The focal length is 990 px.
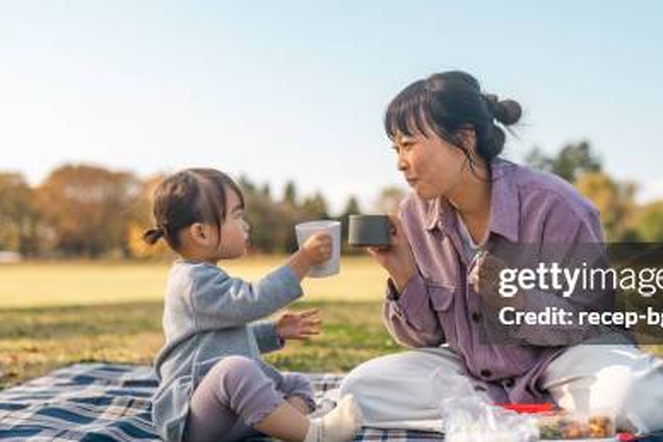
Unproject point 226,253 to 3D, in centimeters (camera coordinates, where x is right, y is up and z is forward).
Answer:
(-44, -14, 422)

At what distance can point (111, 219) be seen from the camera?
115ft

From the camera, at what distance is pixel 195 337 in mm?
4191

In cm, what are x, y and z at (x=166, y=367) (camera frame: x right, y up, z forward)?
(-69, -62, 422)

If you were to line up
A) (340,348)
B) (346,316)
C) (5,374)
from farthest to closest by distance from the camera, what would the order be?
(346,316) > (340,348) > (5,374)

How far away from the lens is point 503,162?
4635 millimetres

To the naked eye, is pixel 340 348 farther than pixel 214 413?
Yes

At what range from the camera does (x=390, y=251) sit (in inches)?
180

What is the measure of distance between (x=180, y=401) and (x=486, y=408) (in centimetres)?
125

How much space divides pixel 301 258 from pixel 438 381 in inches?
37.1

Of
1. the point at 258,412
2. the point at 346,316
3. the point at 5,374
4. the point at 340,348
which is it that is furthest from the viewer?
the point at 346,316

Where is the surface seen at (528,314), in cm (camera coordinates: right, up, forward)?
(88, -42, 438)

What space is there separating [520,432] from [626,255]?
1442 mm

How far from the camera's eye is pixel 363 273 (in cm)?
2961

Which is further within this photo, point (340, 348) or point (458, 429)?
point (340, 348)

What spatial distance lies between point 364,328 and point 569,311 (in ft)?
22.2

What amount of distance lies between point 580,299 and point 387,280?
2.93 ft

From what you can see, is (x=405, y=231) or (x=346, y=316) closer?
(x=405, y=231)

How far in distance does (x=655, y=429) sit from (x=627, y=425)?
7.5 inches

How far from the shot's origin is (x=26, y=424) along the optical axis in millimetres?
4590

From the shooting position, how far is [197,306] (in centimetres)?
408

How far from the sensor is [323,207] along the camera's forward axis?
102ft

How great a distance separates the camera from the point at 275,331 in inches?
179
